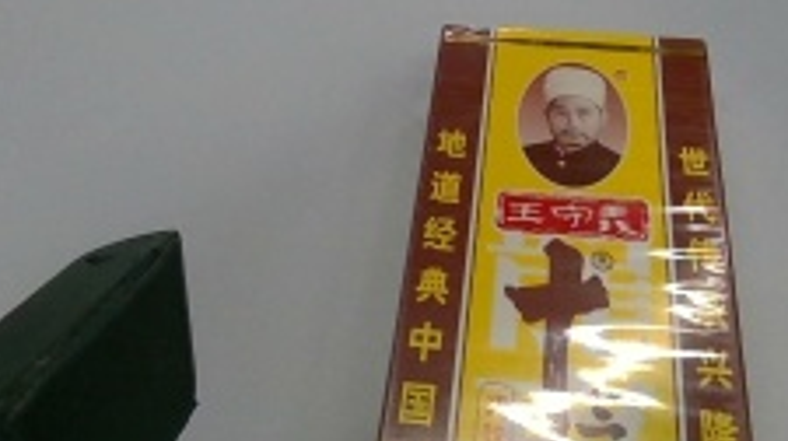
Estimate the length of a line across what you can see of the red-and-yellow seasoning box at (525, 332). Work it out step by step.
True size ~ 5.7 cm
Opposite edges: (397, 331), (737, 336)
Apparent size = sqrt((737 - 397)**2 + (336 - 331)**2) = 340 px
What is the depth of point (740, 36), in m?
0.199
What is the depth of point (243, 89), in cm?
19.3
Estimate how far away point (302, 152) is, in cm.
18.1
